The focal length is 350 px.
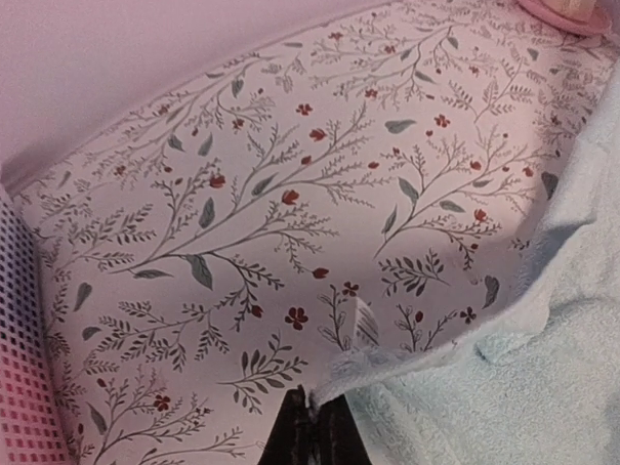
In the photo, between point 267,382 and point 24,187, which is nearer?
point 267,382

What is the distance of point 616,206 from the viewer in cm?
20.9

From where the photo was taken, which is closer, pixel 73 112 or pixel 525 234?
pixel 525 234

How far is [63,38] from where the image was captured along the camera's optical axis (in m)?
0.279

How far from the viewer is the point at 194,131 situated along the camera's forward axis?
0.355 metres

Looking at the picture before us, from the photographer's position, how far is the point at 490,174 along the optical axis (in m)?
0.289

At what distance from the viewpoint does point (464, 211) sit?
10.88 inches

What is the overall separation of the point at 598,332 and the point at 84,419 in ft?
1.320

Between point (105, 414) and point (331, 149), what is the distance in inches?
12.34

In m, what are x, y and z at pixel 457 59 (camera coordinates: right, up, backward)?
(0.180, 0.210, -0.365)

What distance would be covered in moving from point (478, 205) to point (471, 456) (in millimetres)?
201

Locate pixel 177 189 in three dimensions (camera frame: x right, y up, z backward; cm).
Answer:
(-12.8, 4.1, -32.1)

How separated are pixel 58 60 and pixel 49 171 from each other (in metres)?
0.147

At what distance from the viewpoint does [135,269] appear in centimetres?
28.8

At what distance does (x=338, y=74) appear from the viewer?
36.9cm

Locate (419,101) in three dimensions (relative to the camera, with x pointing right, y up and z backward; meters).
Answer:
(0.115, 0.137, -0.337)

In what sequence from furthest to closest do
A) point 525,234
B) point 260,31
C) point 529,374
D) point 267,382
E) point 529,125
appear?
point 260,31, point 529,125, point 525,234, point 267,382, point 529,374

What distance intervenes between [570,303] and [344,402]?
193 mm

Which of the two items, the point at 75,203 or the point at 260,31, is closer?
the point at 75,203

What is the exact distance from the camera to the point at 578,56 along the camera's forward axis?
14.11 inches

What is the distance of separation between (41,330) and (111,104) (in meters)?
0.287

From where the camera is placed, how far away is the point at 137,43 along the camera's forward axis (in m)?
0.339

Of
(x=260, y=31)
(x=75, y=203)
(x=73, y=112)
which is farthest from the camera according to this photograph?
(x=260, y=31)
